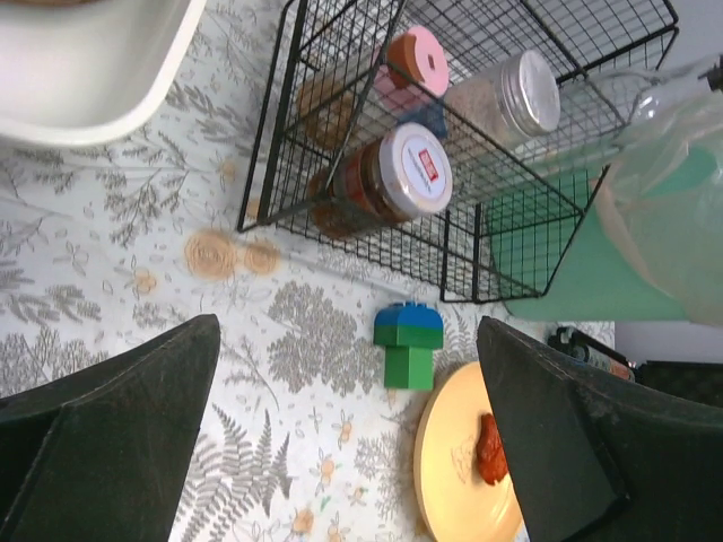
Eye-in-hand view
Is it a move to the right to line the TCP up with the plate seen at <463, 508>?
yes

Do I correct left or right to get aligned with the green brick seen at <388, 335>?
right

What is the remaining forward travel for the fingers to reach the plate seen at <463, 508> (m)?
roughly 0.025 m

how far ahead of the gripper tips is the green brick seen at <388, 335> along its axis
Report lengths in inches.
roughly 5.3 in

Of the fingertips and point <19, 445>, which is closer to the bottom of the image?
point <19, 445>

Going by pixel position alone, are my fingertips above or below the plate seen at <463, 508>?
above

